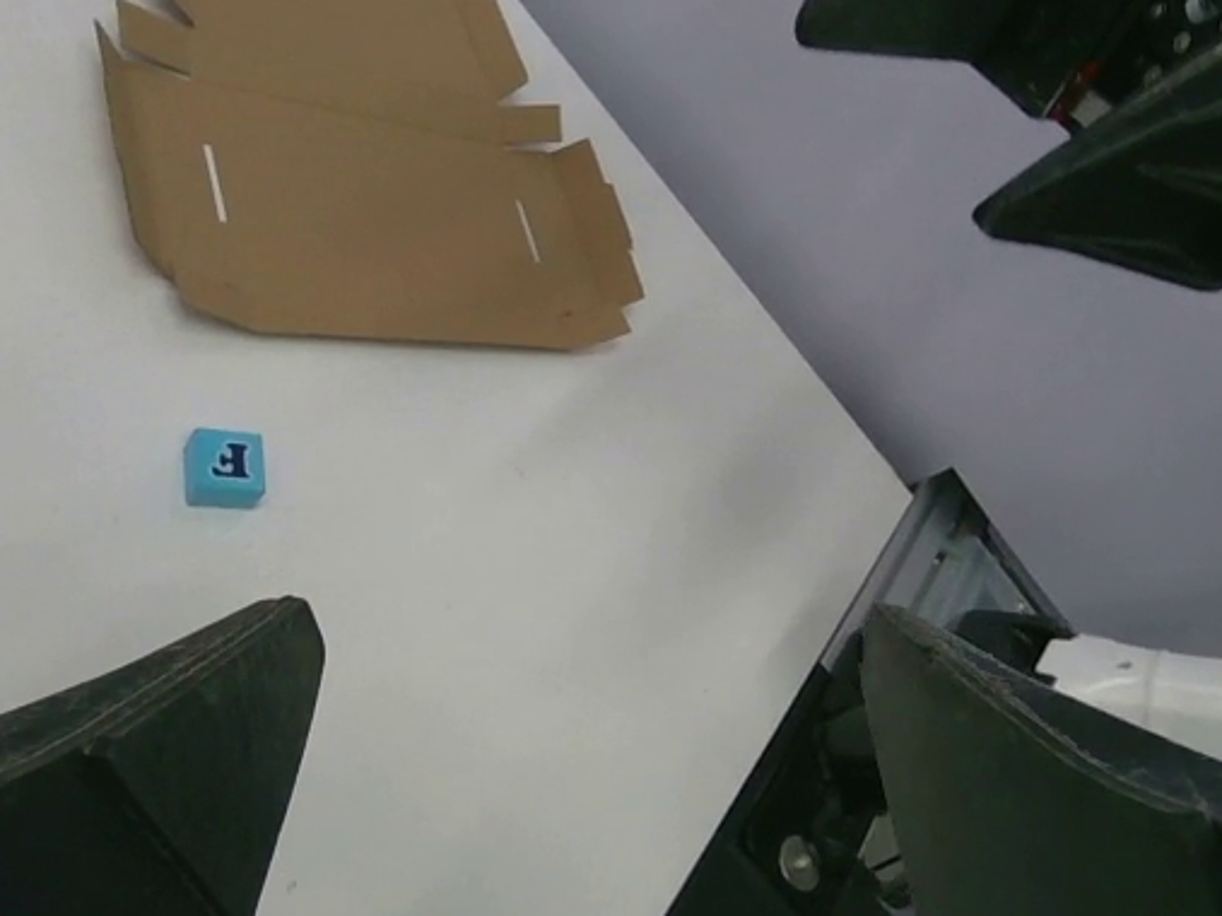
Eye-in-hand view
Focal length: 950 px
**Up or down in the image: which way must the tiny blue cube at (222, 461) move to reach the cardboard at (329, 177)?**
Up

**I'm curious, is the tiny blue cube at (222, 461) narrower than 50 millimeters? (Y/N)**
Y

